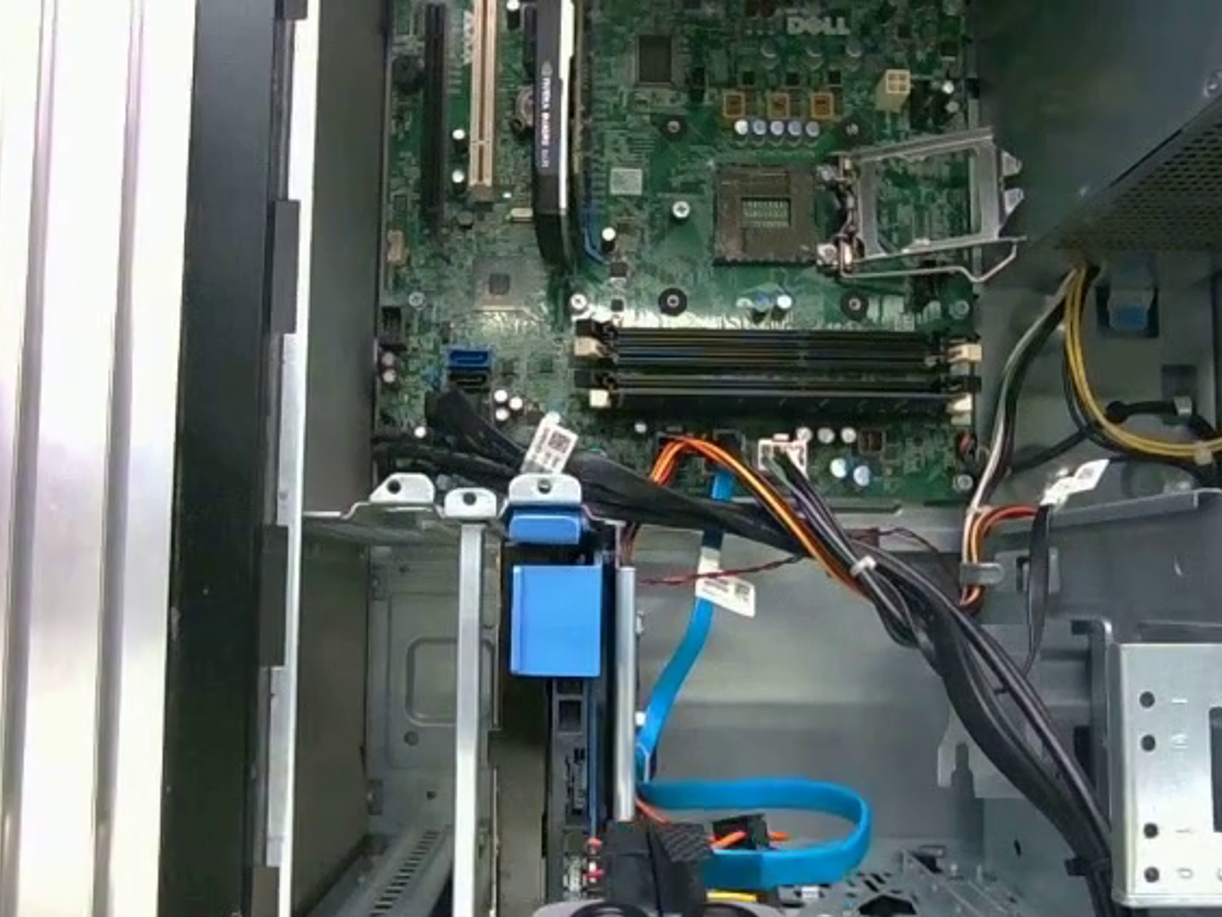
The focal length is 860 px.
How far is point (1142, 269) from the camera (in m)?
0.345
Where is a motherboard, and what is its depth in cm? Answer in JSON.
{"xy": [622, 254], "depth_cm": 35.4}
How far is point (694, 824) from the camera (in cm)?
16.7
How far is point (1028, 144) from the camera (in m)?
0.323
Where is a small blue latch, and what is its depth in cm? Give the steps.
Position in the image: (560, 597)
Opposite edges: (556, 566), (556, 677)
Apparent size = 677 − 566 = 111 px
Real size ≈ 2.6 cm
Distance = focal length × real size ÷ apparent size = 860 × 2.6 ÷ 111 = 20.1 cm
